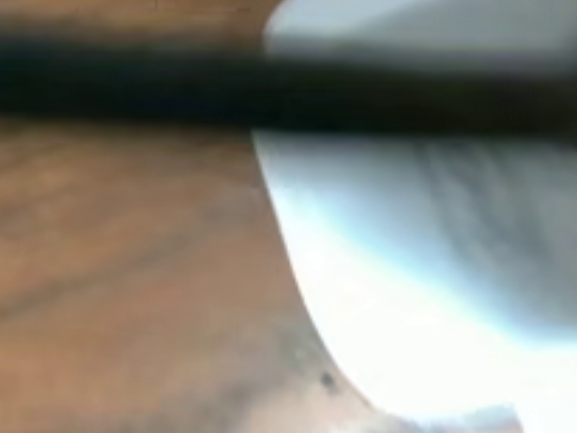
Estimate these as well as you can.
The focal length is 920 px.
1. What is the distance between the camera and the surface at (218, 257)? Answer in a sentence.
From where the picture was taken, the surface at (218, 257) is about 16.9cm away.
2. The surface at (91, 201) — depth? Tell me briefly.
The surface at (91, 201) is at a depth of 17.6cm.
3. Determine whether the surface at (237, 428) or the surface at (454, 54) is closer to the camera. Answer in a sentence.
Between the surface at (237, 428) and the surface at (454, 54), the one more in the foreground is the surface at (454, 54).
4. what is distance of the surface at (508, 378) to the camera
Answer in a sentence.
The range from the camera to the surface at (508, 378) is 9.7cm.
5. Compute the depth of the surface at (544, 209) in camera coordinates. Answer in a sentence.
Seen from the camera, the surface at (544, 209) lies at a depth of 8.8cm.
